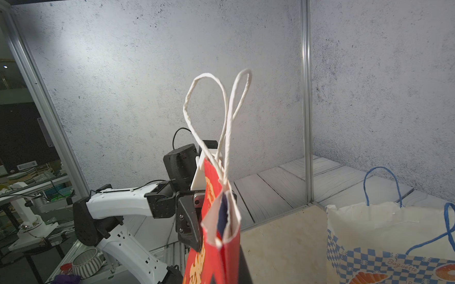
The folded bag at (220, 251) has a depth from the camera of 63 mm.
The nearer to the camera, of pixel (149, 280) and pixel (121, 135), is pixel (149, 280).
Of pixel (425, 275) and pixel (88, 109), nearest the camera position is pixel (425, 275).
